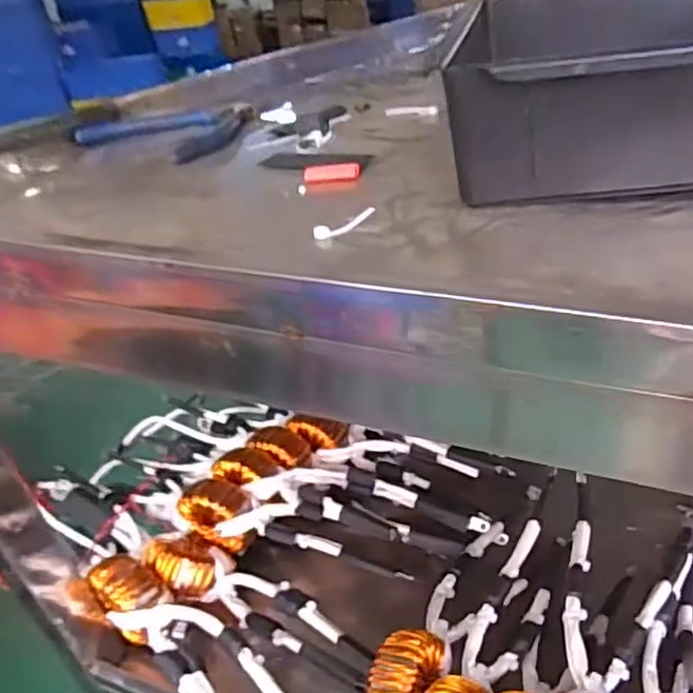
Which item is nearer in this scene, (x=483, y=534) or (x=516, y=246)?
(x=516, y=246)

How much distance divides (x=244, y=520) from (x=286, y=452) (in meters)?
0.096

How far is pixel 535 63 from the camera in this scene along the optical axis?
0.969 feet

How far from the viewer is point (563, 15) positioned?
60.7 cm

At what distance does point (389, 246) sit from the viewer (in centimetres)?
31.4

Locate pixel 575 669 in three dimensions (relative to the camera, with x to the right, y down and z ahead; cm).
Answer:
(15.8, 22.4, 42.7)

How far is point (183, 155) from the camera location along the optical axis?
496mm

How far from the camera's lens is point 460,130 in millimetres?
327

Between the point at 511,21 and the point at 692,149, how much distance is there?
35.4cm

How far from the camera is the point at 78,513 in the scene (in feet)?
2.366

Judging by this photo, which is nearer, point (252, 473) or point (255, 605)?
point (255, 605)

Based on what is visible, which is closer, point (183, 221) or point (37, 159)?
point (183, 221)

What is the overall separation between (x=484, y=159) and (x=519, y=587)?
0.375m

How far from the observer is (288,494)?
684 mm

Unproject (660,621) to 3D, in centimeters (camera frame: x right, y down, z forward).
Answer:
(22.6, 19.8, 43.8)

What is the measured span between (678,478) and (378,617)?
1.868 feet

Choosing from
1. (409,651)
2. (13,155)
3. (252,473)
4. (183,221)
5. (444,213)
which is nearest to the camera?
(444,213)

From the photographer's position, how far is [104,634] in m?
0.610

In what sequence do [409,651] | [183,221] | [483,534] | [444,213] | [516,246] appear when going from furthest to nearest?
[483,534] > [409,651] > [183,221] > [444,213] > [516,246]

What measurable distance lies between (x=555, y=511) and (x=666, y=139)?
34.0 centimetres

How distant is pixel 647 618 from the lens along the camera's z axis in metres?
0.429

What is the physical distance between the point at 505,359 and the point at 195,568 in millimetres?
463

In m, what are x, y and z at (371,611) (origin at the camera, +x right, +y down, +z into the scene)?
(0.027, 0.288, 0.714)
